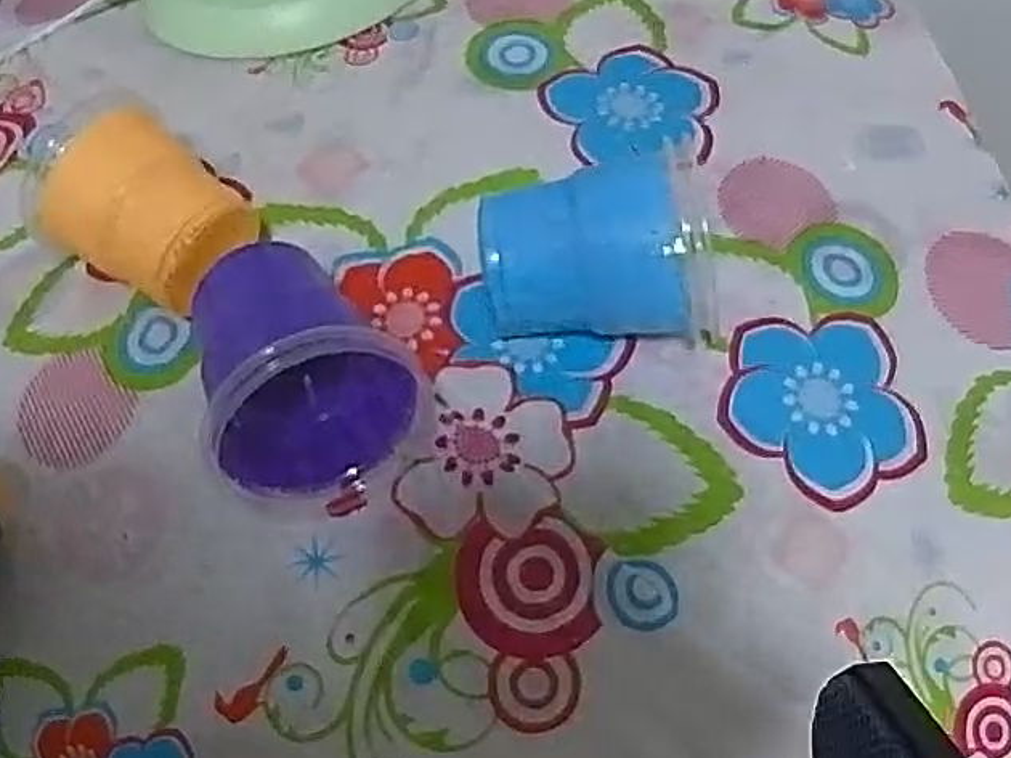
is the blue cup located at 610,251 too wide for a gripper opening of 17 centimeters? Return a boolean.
False

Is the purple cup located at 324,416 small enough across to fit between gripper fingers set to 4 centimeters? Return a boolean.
False

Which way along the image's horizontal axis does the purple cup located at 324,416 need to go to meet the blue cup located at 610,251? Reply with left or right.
right

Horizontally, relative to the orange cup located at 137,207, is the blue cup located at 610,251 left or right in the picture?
right

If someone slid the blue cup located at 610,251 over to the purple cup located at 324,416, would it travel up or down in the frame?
down

